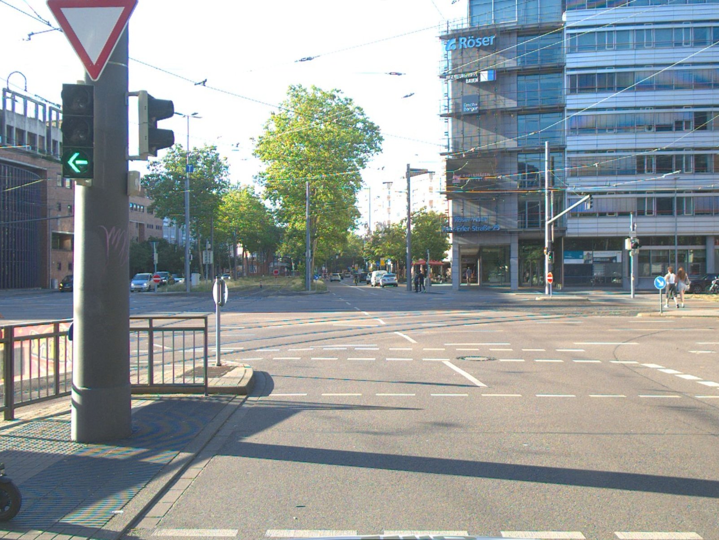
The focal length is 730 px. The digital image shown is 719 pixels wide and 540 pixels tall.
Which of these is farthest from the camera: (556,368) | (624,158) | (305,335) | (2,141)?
(2,141)

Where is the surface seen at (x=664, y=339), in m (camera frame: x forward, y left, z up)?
(17.20, -7.32, -1.57)

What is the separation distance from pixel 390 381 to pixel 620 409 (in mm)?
3399

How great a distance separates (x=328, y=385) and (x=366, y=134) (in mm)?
64109

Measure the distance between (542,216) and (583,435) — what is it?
180 ft

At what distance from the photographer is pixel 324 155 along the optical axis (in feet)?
225

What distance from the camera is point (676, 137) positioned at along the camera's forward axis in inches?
2281

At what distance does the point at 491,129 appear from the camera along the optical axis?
206 feet

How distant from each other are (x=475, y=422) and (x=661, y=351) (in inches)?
345

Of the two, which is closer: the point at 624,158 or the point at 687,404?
the point at 687,404

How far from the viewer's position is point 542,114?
61851mm

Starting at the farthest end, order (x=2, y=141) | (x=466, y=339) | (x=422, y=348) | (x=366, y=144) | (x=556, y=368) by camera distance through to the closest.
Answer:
(x=2, y=141)
(x=366, y=144)
(x=466, y=339)
(x=422, y=348)
(x=556, y=368)

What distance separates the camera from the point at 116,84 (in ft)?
22.2

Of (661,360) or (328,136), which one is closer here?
(661,360)

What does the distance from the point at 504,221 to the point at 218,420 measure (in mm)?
56439

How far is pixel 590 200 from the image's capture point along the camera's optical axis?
59081 millimetres

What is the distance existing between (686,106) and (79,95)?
60.1m

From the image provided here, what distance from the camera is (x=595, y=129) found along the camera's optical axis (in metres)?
59.1

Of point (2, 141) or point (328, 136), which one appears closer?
point (328, 136)

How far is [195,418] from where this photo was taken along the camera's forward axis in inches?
309

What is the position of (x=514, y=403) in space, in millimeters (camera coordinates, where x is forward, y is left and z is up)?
(8879, -1910, -1564)

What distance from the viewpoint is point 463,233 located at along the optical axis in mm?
62715

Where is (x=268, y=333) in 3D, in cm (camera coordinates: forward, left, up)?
(1966, 246, -163)
